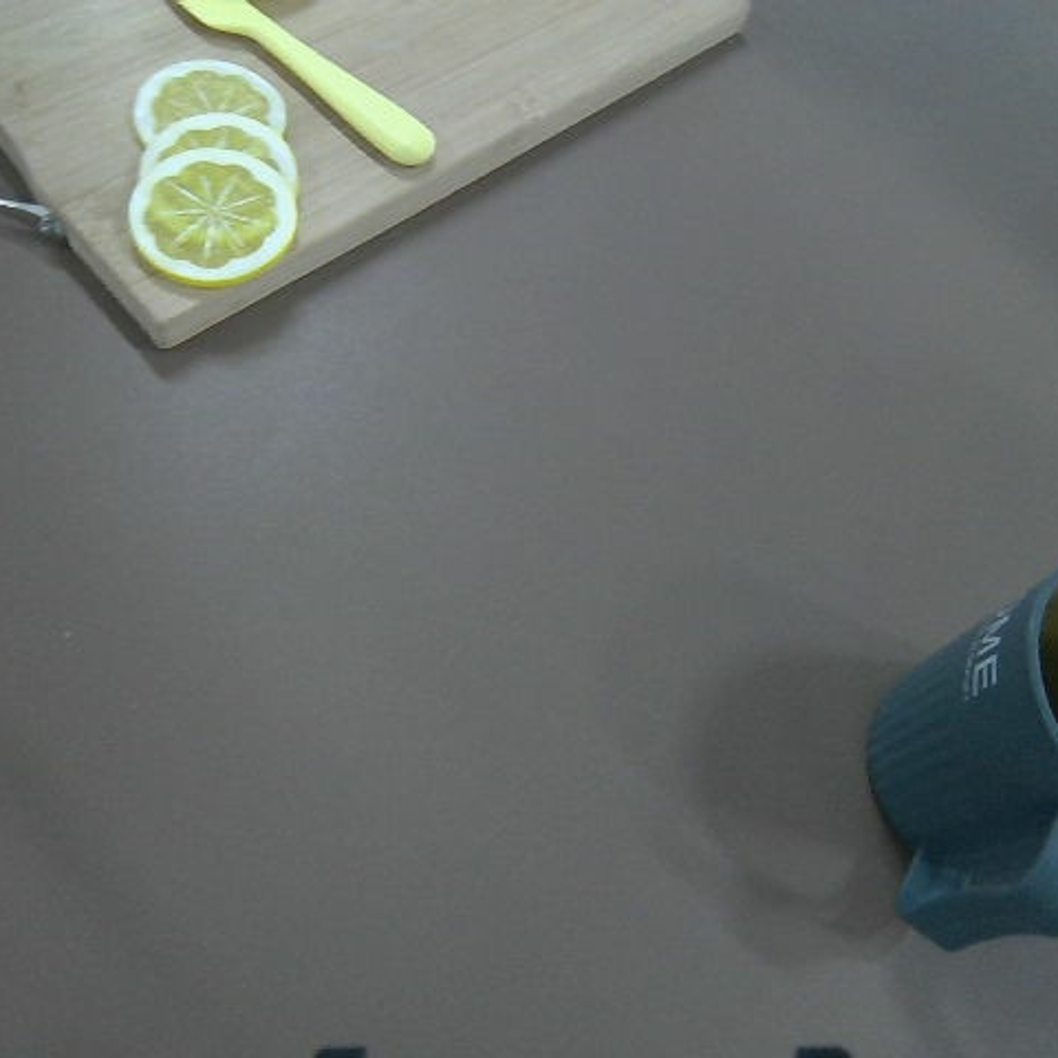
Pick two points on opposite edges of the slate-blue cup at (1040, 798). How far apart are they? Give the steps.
Actual size ≈ 9.0 cm
Endpoints: (1040, 583), (1040, 933)
Size in pixels = 933 - 583 = 350 px
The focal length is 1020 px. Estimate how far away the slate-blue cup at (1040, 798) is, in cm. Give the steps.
Depth = focal length × actual size / size in pixels = 1020 × 9.0 / 350 = 26.2 cm
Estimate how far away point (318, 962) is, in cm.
29.2
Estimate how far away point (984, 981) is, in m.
0.321
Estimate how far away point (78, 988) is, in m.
0.280
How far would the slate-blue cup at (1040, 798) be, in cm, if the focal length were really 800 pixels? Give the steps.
Depth = focal length × actual size / size in pixels = 800 × 9.0 / 350 = 20.6 cm
